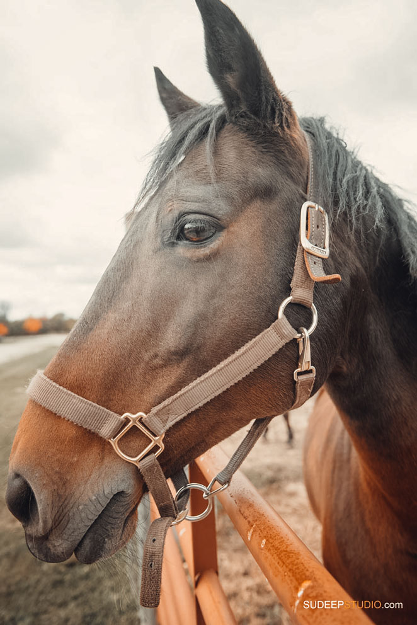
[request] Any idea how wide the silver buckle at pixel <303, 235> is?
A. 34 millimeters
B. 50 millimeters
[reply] A
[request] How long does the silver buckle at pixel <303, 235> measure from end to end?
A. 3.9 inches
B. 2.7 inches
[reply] B
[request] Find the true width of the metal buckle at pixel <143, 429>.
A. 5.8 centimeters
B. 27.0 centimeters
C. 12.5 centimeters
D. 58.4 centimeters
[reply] A
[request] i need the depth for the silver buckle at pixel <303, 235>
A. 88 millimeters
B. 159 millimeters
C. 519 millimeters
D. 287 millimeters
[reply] C
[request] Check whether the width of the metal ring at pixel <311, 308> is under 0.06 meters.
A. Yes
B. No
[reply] A
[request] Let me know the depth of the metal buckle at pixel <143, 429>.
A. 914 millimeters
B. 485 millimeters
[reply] B
